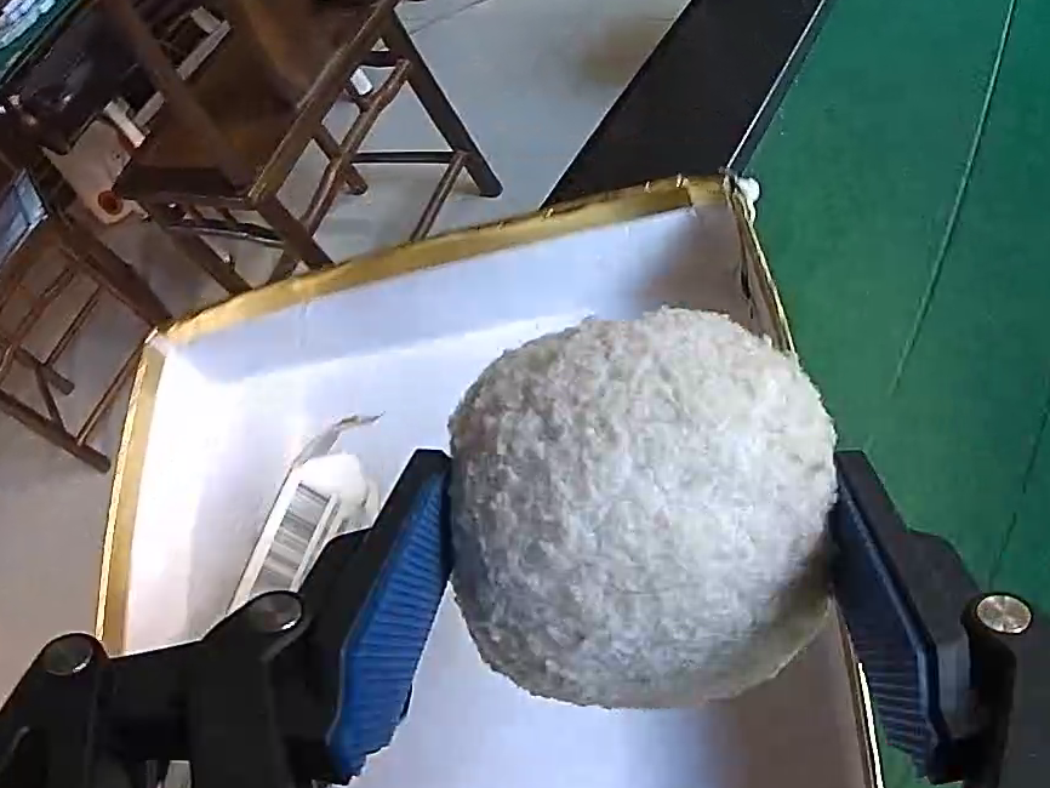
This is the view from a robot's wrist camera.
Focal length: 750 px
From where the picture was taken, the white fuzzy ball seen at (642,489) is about 10cm away.
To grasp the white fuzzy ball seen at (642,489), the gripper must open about 6cm.
